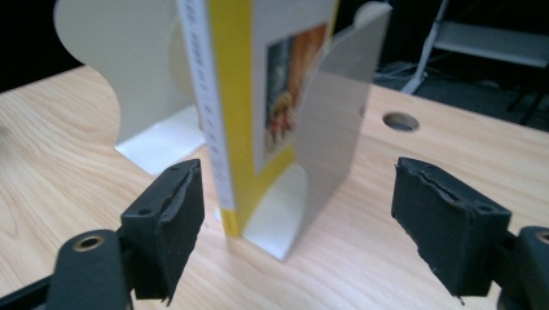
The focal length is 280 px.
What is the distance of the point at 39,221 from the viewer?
0.264 metres

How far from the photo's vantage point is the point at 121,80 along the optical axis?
0.320 metres

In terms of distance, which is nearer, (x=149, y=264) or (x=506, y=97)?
(x=149, y=264)

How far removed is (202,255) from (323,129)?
0.479ft

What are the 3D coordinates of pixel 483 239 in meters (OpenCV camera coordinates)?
(0.049, 0.020, 0.065)

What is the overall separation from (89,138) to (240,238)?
253 millimetres

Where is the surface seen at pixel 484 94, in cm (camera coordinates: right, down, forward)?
(132.1, -38.1, 173.9)

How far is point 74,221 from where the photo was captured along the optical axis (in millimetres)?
264

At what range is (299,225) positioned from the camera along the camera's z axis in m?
0.243

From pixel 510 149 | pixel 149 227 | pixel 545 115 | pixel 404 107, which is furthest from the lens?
pixel 545 115

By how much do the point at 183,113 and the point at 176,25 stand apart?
0.501 feet

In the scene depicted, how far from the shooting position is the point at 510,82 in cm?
172.8

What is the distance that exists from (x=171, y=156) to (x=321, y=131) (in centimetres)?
20.1

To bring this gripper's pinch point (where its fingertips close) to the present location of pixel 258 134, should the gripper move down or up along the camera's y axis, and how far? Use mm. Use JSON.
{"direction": "up", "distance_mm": 25}

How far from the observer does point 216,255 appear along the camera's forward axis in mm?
240

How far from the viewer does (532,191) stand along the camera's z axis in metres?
0.296

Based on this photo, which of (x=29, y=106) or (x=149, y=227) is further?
(x=29, y=106)

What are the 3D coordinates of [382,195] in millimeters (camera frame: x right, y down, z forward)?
(113, 41, 291)

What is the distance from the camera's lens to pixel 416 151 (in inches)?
13.53

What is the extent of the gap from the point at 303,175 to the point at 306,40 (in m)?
0.140

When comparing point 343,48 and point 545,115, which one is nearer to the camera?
point 343,48

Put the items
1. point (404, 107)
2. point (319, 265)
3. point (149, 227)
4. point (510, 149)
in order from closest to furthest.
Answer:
point (149, 227) < point (319, 265) < point (510, 149) < point (404, 107)

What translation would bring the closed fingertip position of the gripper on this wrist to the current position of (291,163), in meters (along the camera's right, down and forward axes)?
(0.012, 0.000, 0.206)

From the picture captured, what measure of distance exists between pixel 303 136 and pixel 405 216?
100 mm

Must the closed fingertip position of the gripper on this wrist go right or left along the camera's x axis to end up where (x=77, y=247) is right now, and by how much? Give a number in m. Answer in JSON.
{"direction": "left", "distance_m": 0.051}

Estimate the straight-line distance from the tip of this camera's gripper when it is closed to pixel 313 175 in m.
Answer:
0.116

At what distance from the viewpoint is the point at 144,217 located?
0.209 feet
